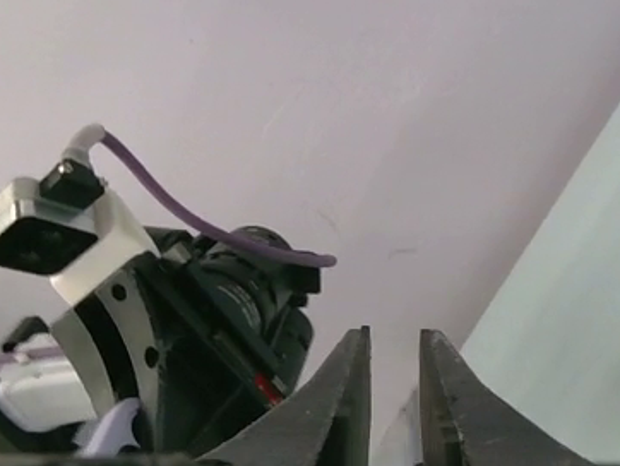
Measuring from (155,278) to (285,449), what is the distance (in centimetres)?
24.5

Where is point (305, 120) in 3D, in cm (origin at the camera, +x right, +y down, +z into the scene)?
(-0.3, -13.0, 79.5)

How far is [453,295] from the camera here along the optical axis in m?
0.846

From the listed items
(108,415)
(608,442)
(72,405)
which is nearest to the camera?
(108,415)

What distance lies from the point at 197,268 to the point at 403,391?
2.029 feet

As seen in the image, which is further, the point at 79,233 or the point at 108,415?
the point at 79,233

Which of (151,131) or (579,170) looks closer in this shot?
(579,170)

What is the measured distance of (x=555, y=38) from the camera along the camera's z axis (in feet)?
2.430

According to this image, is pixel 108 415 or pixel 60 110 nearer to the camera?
pixel 108 415

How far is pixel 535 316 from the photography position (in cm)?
65.6

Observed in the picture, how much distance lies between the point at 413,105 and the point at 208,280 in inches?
19.77

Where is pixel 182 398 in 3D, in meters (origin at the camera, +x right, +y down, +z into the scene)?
(-0.056, 0.074, 0.307)

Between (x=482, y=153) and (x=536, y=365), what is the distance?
288mm

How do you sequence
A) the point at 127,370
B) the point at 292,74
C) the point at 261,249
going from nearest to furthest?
the point at 127,370, the point at 261,249, the point at 292,74

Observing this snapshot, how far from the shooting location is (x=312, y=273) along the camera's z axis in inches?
17.25

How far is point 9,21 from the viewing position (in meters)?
0.788

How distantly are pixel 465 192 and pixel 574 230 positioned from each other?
0.170 meters

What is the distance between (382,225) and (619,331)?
37.0 cm

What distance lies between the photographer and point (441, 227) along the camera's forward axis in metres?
0.820

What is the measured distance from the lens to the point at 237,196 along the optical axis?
829 mm

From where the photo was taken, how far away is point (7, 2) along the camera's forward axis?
2.564 ft

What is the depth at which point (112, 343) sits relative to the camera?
0.324m

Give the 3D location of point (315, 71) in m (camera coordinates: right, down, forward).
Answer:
(0.009, -0.183, 0.777)
